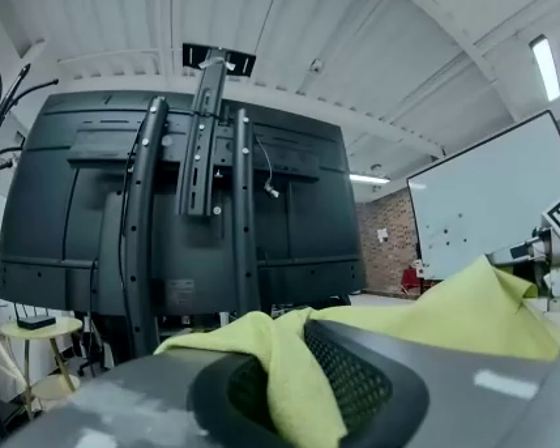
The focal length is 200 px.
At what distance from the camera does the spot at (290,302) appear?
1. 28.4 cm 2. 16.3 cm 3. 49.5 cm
3
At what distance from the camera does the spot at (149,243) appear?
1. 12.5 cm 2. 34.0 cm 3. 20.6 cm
2
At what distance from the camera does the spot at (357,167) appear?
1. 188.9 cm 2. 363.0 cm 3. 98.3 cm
2
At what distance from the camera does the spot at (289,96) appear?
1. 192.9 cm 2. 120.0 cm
1
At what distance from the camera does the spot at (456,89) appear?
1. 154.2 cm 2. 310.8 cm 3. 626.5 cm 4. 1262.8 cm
1
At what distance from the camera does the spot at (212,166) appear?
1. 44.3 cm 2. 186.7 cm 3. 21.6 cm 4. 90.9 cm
1
